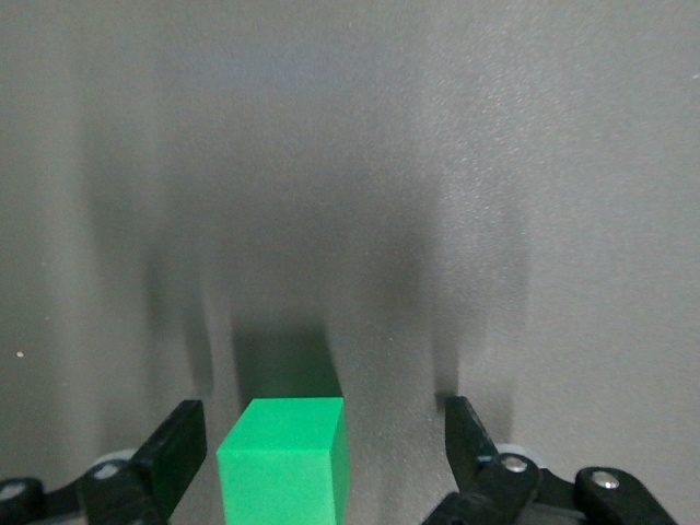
Is the green cube at pixel <283, 458> at a distance of less than 0.8 in from the tips of the gripper fingers? True or false? -> false
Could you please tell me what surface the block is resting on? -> The block is resting on a plain grey surface.
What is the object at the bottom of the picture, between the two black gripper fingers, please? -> A green cube
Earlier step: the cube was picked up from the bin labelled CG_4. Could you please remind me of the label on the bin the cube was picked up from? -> CG_4
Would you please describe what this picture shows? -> A green cube sits between the two black fingers of a gripper, against a plain grey, slightly shiny surface.
